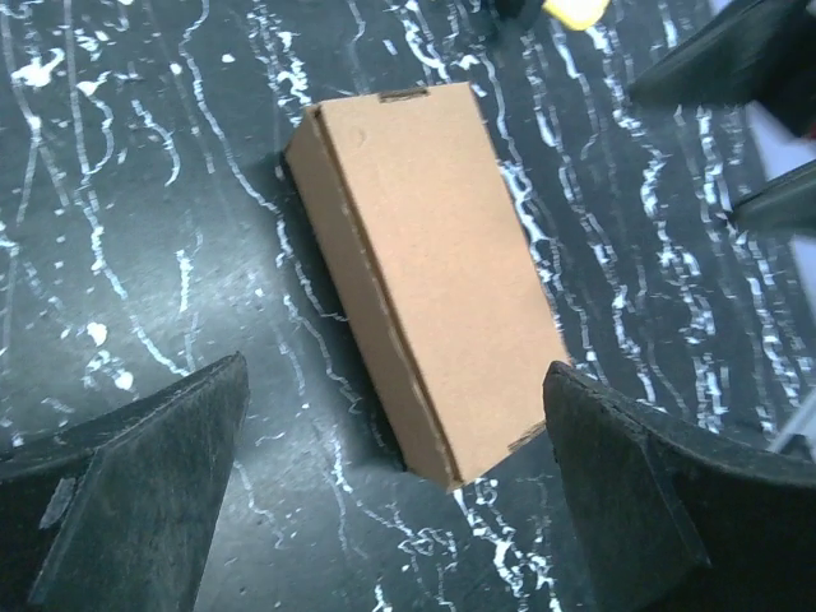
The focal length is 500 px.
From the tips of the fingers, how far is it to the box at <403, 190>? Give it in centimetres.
11
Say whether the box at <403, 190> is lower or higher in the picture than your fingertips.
higher
